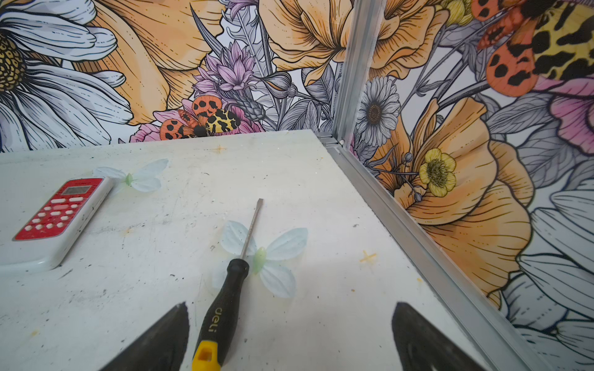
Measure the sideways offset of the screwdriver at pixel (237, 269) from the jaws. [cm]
5.0 cm left
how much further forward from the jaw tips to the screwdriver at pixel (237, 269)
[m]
0.088 m
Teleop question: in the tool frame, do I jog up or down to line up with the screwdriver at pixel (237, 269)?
down
